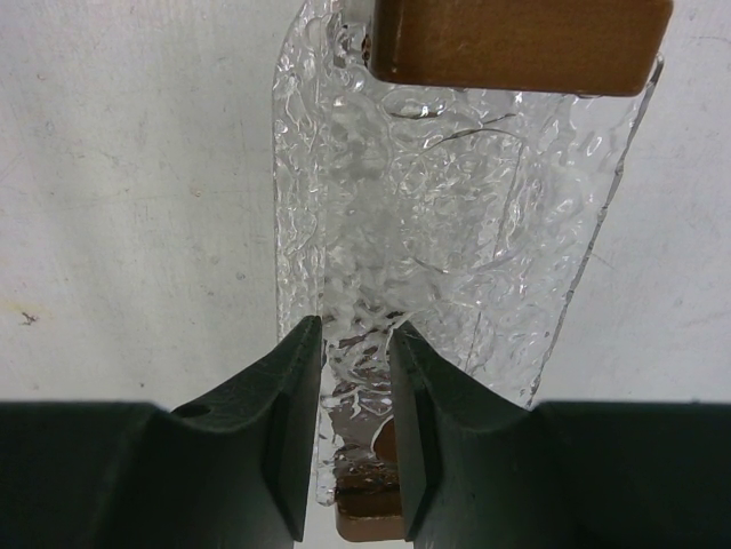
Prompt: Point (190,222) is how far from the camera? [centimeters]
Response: approximately 18.5 cm

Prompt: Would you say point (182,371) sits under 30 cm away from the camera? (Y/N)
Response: Y

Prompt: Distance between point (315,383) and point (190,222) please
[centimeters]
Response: approximately 9.8 cm

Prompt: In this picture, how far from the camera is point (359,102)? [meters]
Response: approximately 0.107 m

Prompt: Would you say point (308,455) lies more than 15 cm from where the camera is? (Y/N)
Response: N

